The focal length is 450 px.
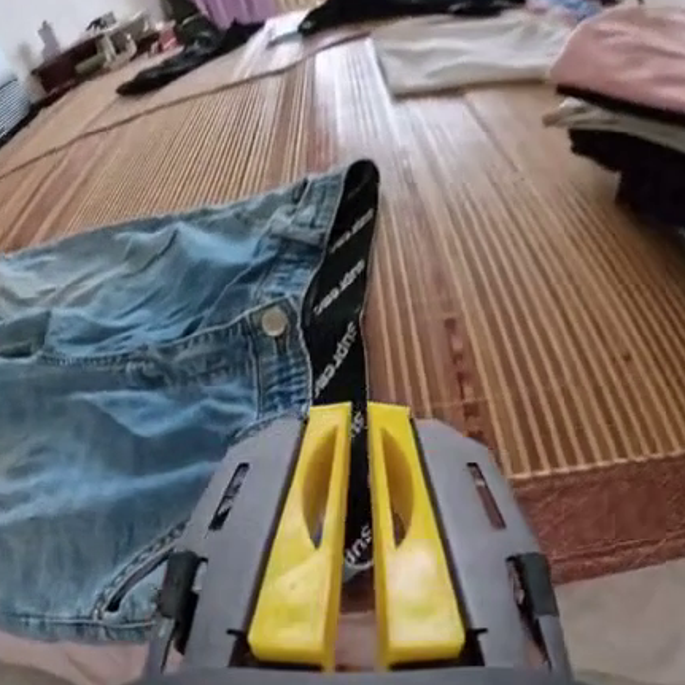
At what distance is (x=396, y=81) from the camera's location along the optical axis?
812 millimetres

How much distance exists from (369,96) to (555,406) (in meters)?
0.74

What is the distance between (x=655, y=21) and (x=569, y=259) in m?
0.37

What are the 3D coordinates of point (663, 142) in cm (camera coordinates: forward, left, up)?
(37.4, -33.5, 21.5)

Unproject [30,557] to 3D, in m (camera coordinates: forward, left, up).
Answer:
(0.380, 0.336, -0.223)

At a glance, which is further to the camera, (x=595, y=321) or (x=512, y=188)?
(x=512, y=188)

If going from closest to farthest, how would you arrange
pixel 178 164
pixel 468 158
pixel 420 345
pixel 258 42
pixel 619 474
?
pixel 619 474
pixel 420 345
pixel 468 158
pixel 178 164
pixel 258 42

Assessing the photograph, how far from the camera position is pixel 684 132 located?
34.1 centimetres

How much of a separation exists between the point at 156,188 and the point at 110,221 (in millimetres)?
113

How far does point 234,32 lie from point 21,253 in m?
1.34

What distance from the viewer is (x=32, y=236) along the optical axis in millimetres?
881

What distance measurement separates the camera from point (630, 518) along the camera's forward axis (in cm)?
26.4

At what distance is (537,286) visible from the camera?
0.42 m

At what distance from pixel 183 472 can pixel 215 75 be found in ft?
4.56

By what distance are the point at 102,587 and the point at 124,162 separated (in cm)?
97.0

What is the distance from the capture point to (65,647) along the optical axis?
313 mm

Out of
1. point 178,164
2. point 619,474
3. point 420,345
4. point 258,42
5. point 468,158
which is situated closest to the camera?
point 619,474

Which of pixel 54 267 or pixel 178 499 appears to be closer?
pixel 178 499

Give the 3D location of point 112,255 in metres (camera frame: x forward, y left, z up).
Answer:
(0.708, 0.394, 0.151)

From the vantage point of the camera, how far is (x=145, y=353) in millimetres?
492

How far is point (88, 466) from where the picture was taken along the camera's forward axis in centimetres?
43.7

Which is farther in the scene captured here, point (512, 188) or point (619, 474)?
point (512, 188)

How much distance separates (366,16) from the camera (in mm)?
1200
